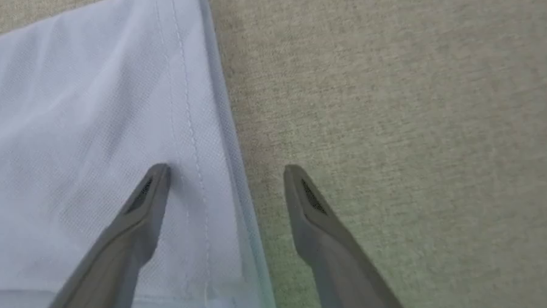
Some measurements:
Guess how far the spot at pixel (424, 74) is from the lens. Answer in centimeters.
12.0 cm or so.
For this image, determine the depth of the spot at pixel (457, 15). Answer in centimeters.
12.3 cm.
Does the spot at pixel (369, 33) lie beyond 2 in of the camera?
yep
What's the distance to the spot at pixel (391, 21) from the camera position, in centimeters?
Around 12.2 cm.
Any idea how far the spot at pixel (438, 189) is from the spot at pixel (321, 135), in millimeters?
Roughly 44 mm in a straight line.
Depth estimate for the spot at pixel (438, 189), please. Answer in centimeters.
11.6 cm.
